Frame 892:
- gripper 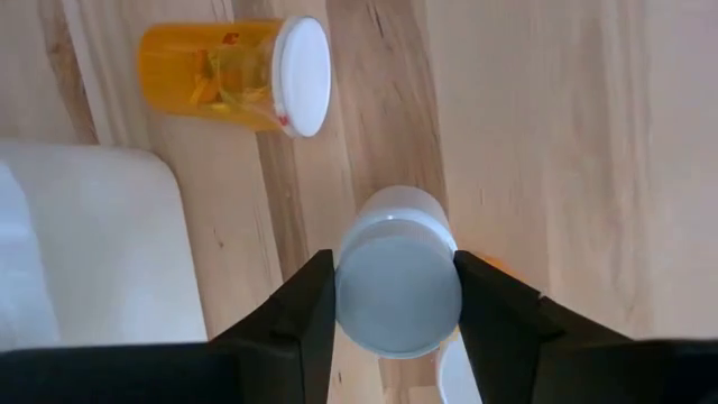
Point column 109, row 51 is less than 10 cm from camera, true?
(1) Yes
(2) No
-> 2
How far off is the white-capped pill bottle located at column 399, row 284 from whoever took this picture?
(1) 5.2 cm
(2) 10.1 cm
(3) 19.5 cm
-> 2
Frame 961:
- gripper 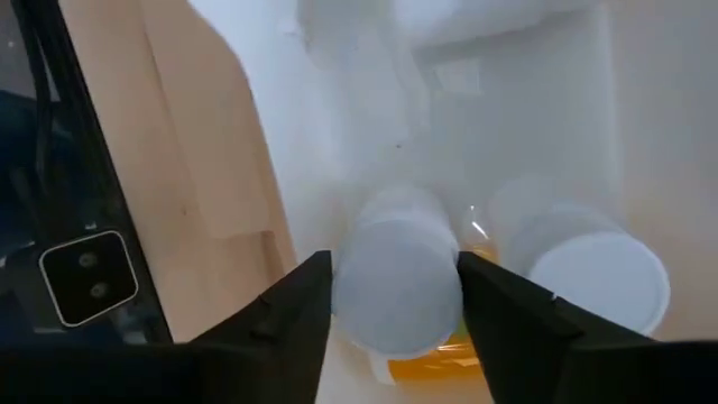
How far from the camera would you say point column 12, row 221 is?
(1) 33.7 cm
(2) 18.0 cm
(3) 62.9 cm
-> 2
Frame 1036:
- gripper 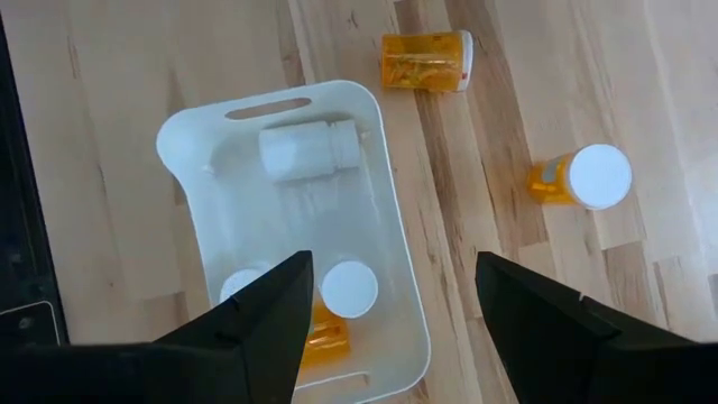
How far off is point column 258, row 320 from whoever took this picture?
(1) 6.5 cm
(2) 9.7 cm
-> 1
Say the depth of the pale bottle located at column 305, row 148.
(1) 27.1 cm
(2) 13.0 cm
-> 1
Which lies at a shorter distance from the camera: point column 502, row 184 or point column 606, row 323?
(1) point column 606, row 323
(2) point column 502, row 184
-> 1
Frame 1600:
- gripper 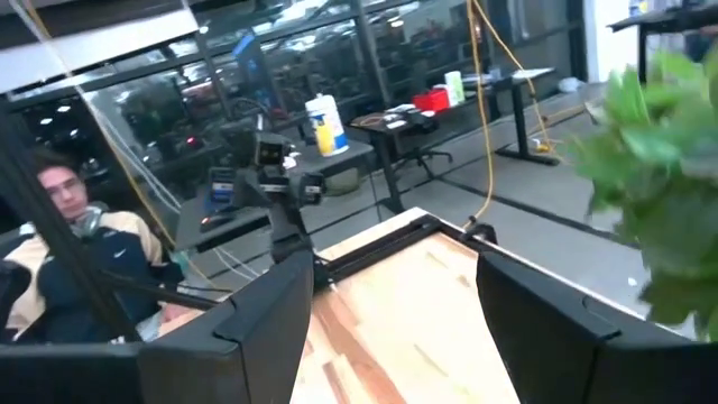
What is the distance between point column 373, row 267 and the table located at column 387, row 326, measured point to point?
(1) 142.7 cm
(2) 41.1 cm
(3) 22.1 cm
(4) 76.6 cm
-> 3
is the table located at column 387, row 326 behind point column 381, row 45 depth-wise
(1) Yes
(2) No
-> 2
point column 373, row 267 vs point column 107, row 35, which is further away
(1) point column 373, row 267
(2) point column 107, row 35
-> 2
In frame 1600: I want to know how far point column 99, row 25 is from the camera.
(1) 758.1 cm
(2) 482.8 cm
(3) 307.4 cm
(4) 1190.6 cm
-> 3
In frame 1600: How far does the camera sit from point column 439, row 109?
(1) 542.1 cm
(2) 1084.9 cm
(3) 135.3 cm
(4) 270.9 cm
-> 4
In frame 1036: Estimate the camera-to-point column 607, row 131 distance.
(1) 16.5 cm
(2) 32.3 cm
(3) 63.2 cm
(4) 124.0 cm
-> 2
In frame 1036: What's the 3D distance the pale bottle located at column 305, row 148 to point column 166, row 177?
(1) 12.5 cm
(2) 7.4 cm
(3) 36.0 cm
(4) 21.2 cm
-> 1
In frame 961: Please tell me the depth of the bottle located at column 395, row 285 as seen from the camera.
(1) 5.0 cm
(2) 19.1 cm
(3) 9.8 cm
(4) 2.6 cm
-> 3
